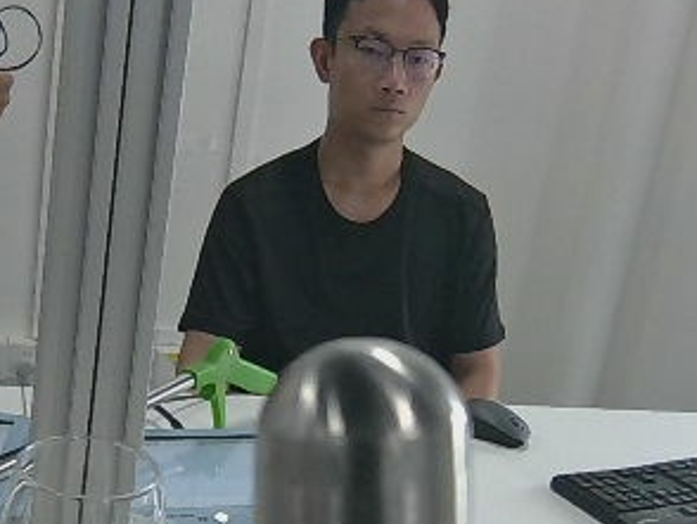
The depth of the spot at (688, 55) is 8 feet.
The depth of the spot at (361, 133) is 5 feet.
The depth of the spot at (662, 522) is 4 feet.
